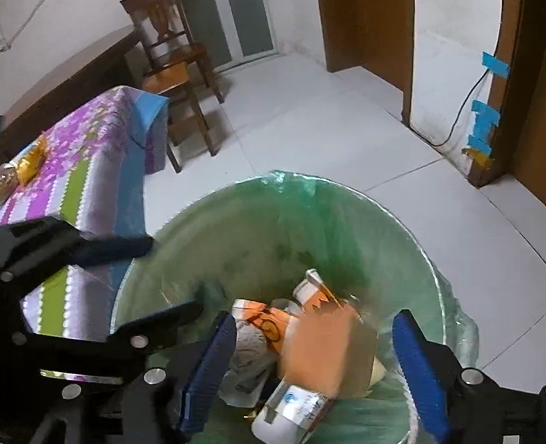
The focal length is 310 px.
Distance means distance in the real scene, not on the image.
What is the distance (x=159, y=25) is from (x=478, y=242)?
2.409 m

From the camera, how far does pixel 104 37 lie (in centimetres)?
162.0

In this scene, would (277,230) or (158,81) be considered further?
(158,81)

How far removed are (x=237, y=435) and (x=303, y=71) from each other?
230.8 centimetres

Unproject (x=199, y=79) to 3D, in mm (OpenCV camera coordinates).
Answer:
(-602, -1109, 2168)

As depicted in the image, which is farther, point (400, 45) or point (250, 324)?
point (400, 45)

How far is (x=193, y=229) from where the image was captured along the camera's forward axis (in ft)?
0.889

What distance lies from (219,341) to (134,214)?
36.0cm

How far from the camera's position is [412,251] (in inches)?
7.75

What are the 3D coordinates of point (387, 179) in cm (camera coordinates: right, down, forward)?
(48.8, -18.8, 123.8)

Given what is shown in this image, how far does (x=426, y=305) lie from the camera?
178 mm

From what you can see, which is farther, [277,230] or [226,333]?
[277,230]

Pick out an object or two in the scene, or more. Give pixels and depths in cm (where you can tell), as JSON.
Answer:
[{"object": "gold foil wrapper", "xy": [31, 160]}, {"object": "white crushed paper cup", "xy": [287, 419], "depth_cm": 22.4}, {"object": "translucent green plastic bag", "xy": [355, 216], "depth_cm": 24.1}]

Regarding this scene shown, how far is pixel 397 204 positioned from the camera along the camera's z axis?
1147 mm

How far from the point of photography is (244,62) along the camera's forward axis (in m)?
2.450

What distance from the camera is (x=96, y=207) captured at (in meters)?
0.319

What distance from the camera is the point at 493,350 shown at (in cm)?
70.2

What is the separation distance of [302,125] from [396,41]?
778 millimetres
